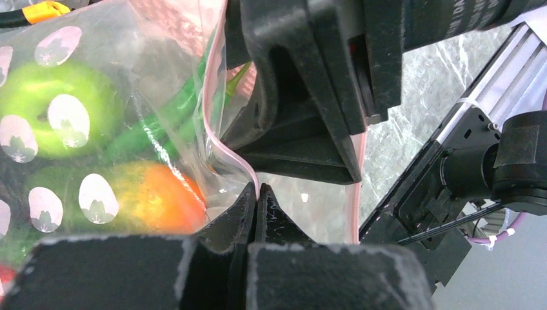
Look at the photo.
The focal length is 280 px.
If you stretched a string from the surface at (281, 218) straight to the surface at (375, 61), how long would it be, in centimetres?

5.9

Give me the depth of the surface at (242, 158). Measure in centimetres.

13.9

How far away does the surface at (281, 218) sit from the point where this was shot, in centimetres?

9.5

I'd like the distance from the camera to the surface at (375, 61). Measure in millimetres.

86

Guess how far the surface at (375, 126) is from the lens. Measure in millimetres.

344

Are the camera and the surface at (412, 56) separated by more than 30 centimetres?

Yep.

